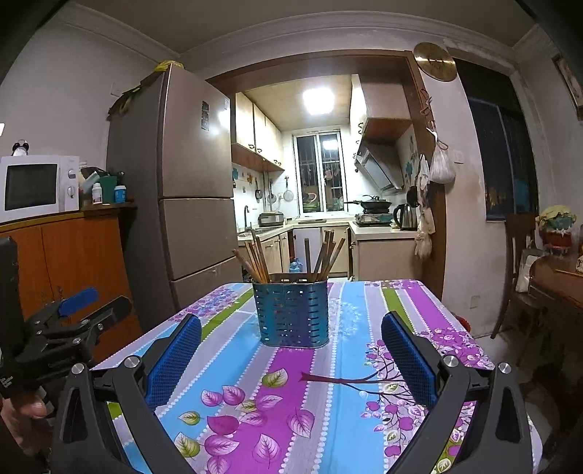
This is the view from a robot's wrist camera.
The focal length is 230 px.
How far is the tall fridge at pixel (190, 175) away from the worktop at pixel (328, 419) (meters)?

1.04 m.

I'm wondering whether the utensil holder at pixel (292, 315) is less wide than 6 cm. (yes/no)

No.

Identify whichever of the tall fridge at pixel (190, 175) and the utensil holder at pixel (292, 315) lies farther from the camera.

The tall fridge.

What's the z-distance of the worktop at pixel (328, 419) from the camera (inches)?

9 in.

